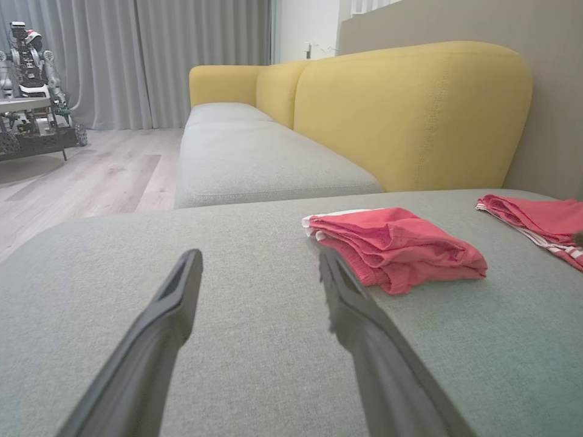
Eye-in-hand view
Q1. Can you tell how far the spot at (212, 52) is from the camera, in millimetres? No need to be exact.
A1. 3501

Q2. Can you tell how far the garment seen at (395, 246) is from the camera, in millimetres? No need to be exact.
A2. 301

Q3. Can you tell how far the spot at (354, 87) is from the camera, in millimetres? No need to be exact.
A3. 1068

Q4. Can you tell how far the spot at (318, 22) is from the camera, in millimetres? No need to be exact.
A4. 2164

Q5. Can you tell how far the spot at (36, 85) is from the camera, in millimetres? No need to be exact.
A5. 2231

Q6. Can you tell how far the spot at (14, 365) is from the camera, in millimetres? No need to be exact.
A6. 217

